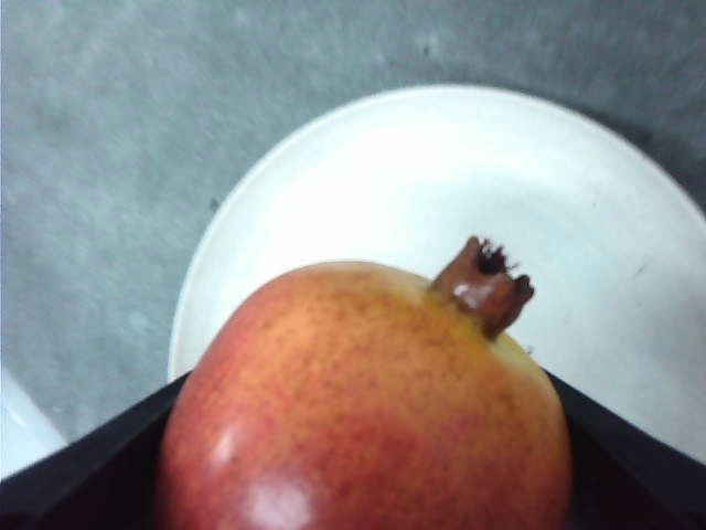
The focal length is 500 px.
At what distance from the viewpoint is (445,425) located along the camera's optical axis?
73 mm

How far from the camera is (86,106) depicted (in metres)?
0.293

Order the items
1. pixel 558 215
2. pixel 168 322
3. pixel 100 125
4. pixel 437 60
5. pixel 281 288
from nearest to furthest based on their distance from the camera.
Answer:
pixel 281 288
pixel 558 215
pixel 437 60
pixel 168 322
pixel 100 125

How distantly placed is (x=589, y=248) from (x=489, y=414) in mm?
99

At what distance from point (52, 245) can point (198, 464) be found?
26.9cm

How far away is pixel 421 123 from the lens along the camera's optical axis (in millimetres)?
178

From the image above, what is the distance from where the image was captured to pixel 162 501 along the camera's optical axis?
0.079 m

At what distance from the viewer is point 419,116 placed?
177 mm

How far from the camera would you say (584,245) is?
15.7cm

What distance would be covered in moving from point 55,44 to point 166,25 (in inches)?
3.81

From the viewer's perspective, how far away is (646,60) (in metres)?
0.167

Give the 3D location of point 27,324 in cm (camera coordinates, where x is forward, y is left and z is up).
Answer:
(29.5, 19.7, -3.6)

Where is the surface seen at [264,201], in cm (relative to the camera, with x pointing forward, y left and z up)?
(20.5, 4.0, 2.5)

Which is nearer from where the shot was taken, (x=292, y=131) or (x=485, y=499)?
(x=485, y=499)

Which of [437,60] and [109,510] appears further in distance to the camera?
[437,60]

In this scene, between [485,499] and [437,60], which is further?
[437,60]

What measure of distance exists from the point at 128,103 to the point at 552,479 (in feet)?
0.927

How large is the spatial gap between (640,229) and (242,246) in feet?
0.476

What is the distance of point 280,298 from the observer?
90 millimetres

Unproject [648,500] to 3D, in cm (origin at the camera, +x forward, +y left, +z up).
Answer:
(7.5, -4.3, -3.6)

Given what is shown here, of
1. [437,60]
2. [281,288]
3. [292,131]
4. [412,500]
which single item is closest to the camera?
[412,500]

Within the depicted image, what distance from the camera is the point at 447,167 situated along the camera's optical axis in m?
0.178

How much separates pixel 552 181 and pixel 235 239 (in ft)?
0.408
